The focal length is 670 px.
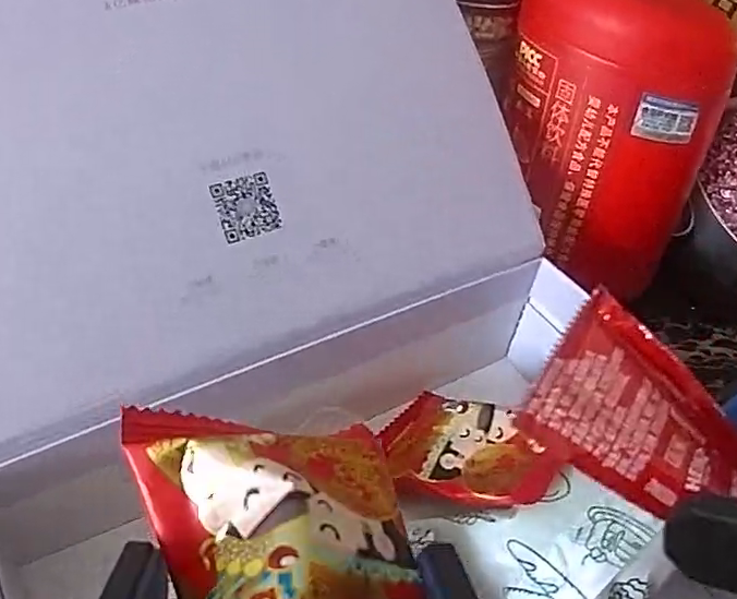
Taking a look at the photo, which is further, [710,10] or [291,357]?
[710,10]

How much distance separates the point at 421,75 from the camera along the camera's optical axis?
0.771ft

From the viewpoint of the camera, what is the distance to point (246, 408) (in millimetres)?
207

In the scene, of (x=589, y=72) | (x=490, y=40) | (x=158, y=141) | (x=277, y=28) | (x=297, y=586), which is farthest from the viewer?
(x=490, y=40)

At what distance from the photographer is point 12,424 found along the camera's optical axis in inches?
6.40

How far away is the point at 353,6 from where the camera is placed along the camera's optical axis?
8.92 inches

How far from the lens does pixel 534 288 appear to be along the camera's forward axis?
26.2 cm

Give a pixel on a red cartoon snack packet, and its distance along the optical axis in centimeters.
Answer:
(290, 597), 9.2 centimeters

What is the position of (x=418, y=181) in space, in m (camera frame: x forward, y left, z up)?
(0.229, -0.017, 0.041)

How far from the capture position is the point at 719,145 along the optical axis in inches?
12.27

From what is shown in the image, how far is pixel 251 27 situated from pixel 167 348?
0.358ft

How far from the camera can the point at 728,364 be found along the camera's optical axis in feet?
1.024

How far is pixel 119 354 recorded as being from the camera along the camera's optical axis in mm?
179

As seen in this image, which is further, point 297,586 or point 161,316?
point 161,316

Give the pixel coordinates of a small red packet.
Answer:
(463, 443)

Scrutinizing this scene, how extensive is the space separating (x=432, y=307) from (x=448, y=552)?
5.06 inches

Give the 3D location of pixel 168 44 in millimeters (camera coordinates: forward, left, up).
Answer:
(195, 61, 82)

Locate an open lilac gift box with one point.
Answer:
(147, 115)

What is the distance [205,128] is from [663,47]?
0.174 m

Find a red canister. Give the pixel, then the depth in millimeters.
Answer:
(618,115), 250 millimeters

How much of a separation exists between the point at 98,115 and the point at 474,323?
15.4 centimetres
